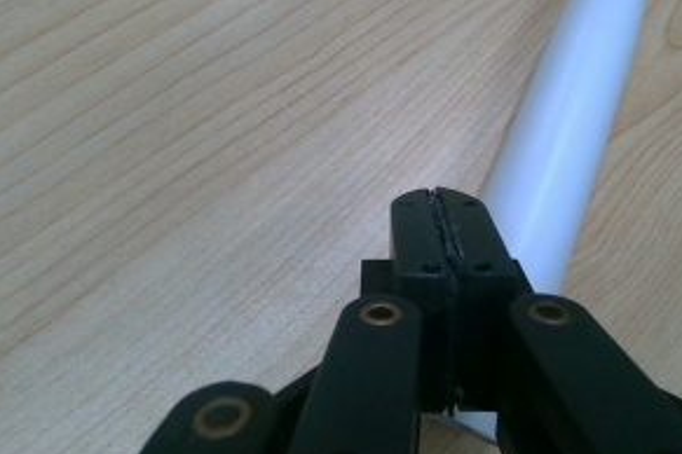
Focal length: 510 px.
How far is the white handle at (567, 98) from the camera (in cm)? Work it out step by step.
Real span ~ 2.5 cm
Edge pixels: (528, 86), (615, 113)
Apparent span = sqrt((615 - 528)**2 + (113 - 86)**2) = 91 px
Distance from the camera = focal length * real span / apparent span = 510 * 2.5 / 91 = 14.0 cm
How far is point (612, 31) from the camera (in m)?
0.145
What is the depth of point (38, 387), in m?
0.115
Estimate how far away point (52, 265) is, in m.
0.125
